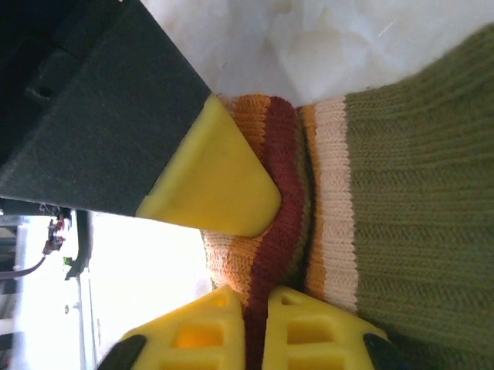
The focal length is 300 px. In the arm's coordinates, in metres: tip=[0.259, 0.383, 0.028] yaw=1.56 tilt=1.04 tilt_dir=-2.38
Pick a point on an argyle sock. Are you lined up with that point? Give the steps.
Argyle sock: at (398, 248)
Where the gripper would land if lowered straight down: (285, 297)
Gap right in the image ≈ 0.040 m
Gap up in the image ≈ 0.015 m
Image right, in the arm's axes = (cos(yaw), sin(yaw)) = (cos(1.56), sin(1.56)) = (0.011, 1.000)
Image up, in the arm's axes = (-sin(yaw), cos(yaw)) = (-1.000, 0.011)
Move = gap right * image right + gap up * image up = 0.040 * (0.011, 1.000) + 0.015 * (-1.000, 0.011) = (-0.015, 0.040) m
Target = tip + move = (0.259, 0.383) + (-0.015, 0.040) = (0.244, 0.423) m
Distance to move = sqrt((-0.015)^2 + 0.040^2) = 0.043 m
Lined up (within 0.02 m)? 0.043 >= 0.02, so no
